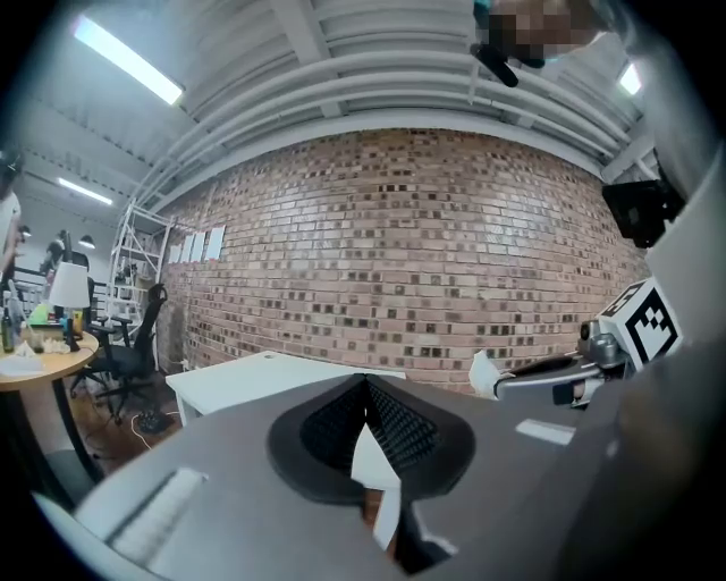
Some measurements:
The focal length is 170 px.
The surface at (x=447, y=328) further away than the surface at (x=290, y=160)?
no
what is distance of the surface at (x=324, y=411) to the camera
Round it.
6 cm
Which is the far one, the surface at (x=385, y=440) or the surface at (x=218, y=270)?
the surface at (x=218, y=270)
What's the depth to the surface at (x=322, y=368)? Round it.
78 cm
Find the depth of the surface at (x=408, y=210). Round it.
89 cm
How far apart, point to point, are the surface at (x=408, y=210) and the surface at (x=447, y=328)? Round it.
67 cm
